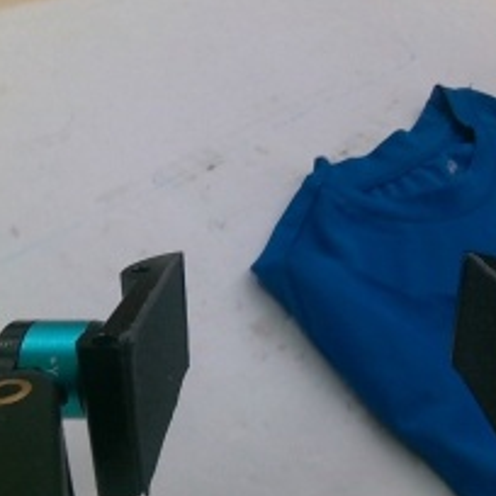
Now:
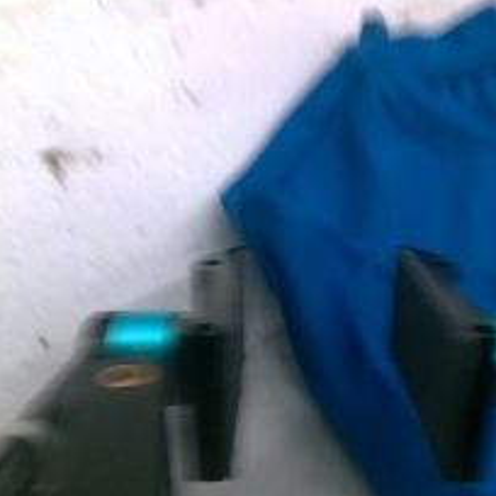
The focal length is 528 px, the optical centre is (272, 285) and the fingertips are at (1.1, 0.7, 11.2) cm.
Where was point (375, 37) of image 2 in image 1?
[321, 165]
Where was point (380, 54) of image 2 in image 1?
[326, 175]
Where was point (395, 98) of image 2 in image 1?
[342, 202]
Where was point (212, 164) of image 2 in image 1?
[237, 260]
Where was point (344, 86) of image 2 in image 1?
[309, 201]
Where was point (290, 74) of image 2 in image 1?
[277, 201]
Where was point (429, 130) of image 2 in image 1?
[368, 217]
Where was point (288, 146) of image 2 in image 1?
[281, 242]
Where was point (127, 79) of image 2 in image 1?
[179, 221]
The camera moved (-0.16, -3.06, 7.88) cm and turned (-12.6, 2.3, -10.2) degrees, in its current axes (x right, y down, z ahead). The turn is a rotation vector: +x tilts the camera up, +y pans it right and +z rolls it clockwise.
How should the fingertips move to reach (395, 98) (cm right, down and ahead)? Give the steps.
In image 1: (342, 202)
Lens distortion: small
Corrected for the turn = (342, 202) rotated by (12.6, -2.3, 10.2) degrees = (349, 91)
Shift in x = 349 - 395 = -46 px
Pixels from centre = 349 - 272 = 77 px
Depth = (focal length * move right - pixels from centre * move ahead) / shift = (528 * (-0.16) - 77 * 7.88) / (-46) = (-84.48 - 606.76) / (-46) = -691.24 / (-46) = 15.0 cm
Right of the camera = (x - centre x) * depth / focal length = (395 - 272) * 15.0 / 528 = 3.5 cm
Down from the camera = (y - centre y) * depth / focal length = (98 - 285) * 15.0 / 528 = -5.3 cm
Offset = (right, down, depth) - fingertips = (3.5, -5.3, 15.0) - (1.1, 0.7, 11.2) = (2.4, -6.0, 3.8) cm
Would the fingertips close on that exact spot? no
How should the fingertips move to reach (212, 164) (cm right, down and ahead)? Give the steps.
In image 1: (237, 260)
Lens distortion: small
Corrected for the turn = (237, 260) rotated by (12.6, -2.3, 10.2) degrees = (230, 133)
Shift in y = 133 - 164 = -31 px
Pixels from centre = 133 - 285 = -152 px
Depth = (focal length * move down - pixels from centre * move ahead) / shift = (528 * (-3.06) - (-152) * 7.88) / (-31) = (-1615.68 - (-1197.76)) / (-31) = -417.92 / (-31) = 13.5 cm
Right of the camera = (x - centre x) * depth / focal length = (212 - 272) * 13.5 / 528 = -1.5 cm
Down from the camera = (y - centre y) * depth / focal length = (164 - 285) * 13.5 / 528 = -3.1 cm
Offset = (right, down, depth) - fingertips = (-1.5, -3.1, 13.5) - (1.1, 0.7, 11.2) = (-2.6, -3.8, 2.3) cm
Would the fingertips close on that exact spot? no
